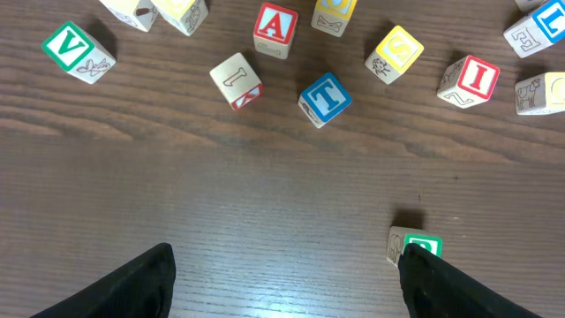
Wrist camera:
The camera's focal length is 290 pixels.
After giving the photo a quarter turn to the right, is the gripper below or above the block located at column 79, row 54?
below
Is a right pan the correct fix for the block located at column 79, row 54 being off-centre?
no
